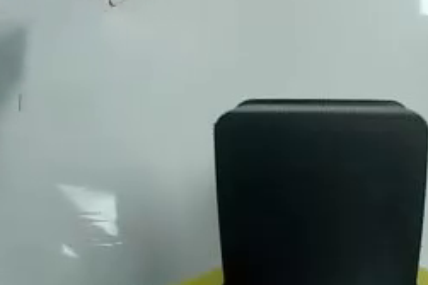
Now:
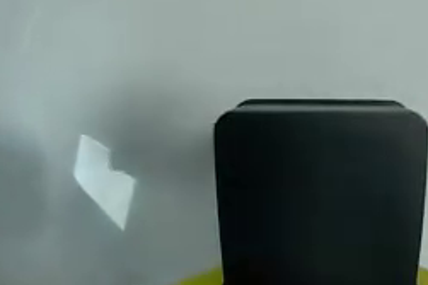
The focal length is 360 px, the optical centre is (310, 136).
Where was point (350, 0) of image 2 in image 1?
out of view
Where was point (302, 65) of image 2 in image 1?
out of view
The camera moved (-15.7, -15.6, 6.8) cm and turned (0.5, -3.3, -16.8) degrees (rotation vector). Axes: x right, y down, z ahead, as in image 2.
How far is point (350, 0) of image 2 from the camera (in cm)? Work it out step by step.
Match in image 1: out of view, so can't triangulate
Depth ≈ 12.7 cm
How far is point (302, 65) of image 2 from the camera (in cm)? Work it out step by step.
Match in image 1: out of view, so can't triangulate
Depth ≈ 13.0 cm
